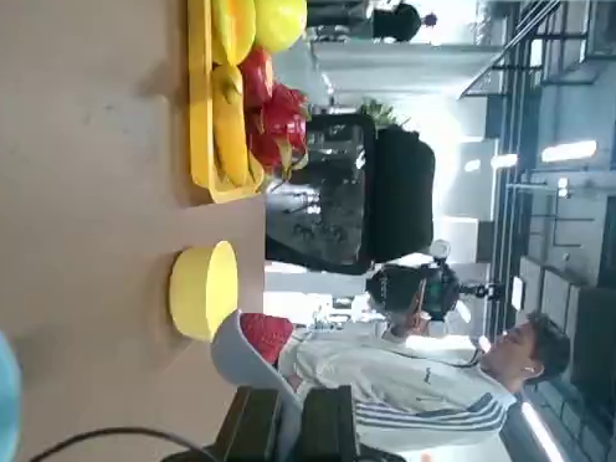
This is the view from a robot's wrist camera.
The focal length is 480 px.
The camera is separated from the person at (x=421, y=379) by 1.4m.
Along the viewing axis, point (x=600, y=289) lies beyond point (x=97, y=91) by 4.8m.
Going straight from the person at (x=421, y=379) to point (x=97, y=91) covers 1.3m.
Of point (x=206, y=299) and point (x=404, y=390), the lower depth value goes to point (x=206, y=299).
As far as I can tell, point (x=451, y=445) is 1.3m from the camera.
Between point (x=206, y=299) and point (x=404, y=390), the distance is 1.0m.
